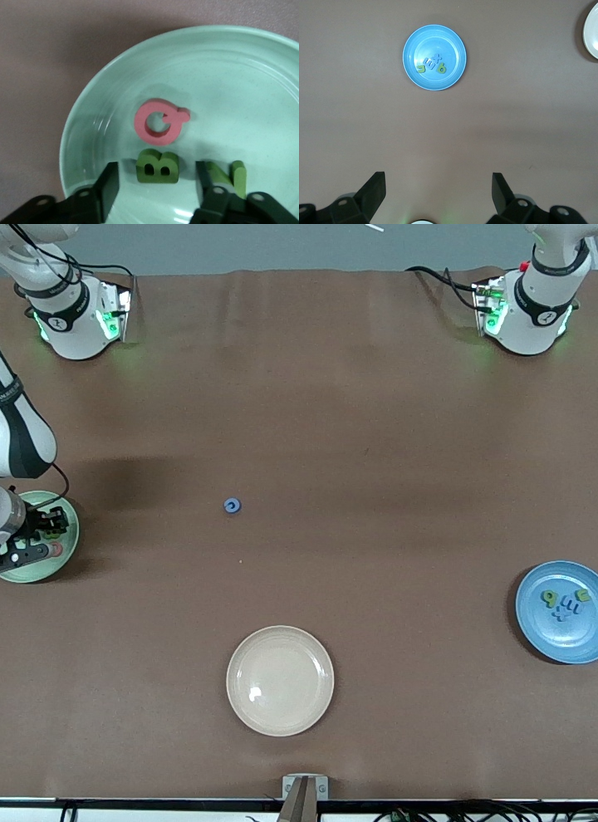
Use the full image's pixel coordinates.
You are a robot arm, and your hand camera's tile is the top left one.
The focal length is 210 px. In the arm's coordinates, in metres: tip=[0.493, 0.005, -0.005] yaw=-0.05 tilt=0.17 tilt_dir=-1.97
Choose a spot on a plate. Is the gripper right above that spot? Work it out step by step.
Plate: pixel (278, 99)
Going straight down, the gripper lands at: (156, 170)
Offset right in the image ~ 0.083 m
Offset up in the image ~ 0.060 m
Image right, in the arm's axes = (cos(yaw), sin(yaw)) = (cos(-0.05), sin(-0.05)) = (0.999, -0.050)
Image up, in the arm's axes = (-sin(yaw), cos(yaw)) = (0.050, 0.999)
Move = offset right * image right + offset up * image up = 0.083 * (0.999, -0.050) + 0.060 * (0.050, 0.999) = (0.086, 0.056) m
New position = tip + move = (0.493, 0.005) + (0.086, 0.056) = (0.579, 0.061) m
Length of the move = sqrt(0.086**2 + 0.056**2) = 0.103 m
Lined up (within 0.02 m)? 0.103 >= 0.02, so no
